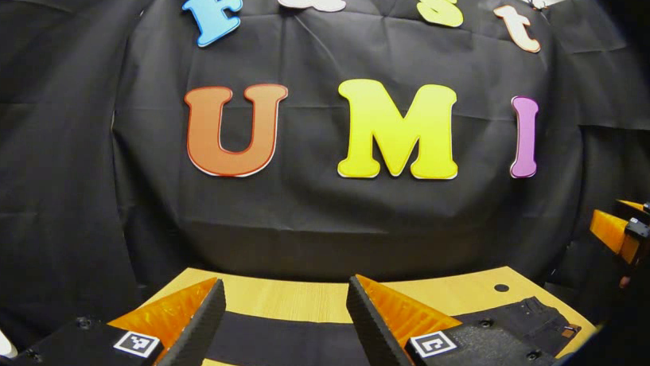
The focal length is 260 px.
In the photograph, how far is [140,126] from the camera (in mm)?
622

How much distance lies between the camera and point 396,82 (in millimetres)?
662

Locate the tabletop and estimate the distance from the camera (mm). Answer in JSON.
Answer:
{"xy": [293, 301], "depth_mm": 565}

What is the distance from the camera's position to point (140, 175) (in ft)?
2.126

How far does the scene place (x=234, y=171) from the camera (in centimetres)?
68.0

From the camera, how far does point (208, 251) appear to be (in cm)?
68.9

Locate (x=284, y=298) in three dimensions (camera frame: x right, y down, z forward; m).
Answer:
(-0.093, 0.329, 0.571)

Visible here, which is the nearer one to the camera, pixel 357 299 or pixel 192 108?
pixel 357 299

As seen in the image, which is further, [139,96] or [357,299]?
[139,96]

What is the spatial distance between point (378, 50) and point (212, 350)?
0.920m

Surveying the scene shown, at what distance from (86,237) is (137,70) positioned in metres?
0.658

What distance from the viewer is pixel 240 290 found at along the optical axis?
583mm

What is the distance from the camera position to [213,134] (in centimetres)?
67.3

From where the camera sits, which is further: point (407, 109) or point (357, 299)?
point (407, 109)

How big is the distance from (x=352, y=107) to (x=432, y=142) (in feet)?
0.832

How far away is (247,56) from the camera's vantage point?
665mm

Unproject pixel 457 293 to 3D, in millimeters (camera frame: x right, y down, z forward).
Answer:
(395, 359, 601)

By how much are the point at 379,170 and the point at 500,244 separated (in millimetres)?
570
